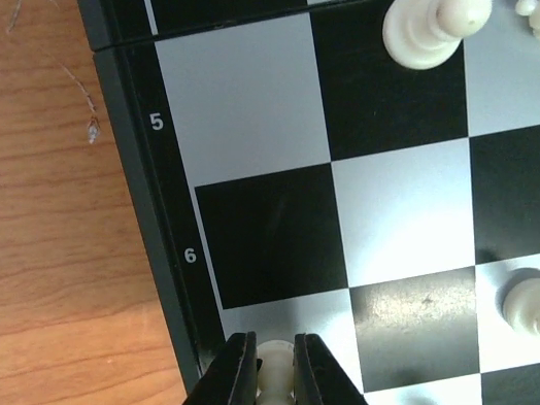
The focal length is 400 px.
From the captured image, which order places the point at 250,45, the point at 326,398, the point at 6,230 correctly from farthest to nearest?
the point at 6,230
the point at 250,45
the point at 326,398

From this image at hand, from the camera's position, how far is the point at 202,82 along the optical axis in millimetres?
87

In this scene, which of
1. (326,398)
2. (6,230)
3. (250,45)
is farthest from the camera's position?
(6,230)

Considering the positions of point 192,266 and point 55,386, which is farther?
point 55,386

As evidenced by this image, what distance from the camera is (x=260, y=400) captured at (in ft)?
0.289

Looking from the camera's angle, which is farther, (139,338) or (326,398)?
(139,338)

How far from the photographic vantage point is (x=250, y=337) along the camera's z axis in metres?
0.089

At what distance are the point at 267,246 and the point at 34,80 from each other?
7.2 cm

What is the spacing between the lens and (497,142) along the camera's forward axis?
91 millimetres

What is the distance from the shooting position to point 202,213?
94 millimetres

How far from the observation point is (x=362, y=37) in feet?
0.279

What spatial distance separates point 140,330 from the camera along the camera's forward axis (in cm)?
11.8

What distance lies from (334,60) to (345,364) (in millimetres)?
75

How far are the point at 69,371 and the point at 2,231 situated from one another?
47 mm

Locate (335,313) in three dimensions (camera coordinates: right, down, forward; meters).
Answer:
(0.016, 0.028, 0.100)

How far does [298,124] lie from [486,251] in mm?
56

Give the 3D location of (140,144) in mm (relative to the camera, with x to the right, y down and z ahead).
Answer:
(-29, -13, 90)

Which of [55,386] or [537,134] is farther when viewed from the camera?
[55,386]

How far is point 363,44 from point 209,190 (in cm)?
4.6

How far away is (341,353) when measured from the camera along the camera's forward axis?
0.339 ft

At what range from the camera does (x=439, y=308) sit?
10.1 cm

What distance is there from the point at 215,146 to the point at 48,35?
2.03 inches

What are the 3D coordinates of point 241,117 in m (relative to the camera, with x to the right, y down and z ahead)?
(-0.006, -0.018, 0.089)
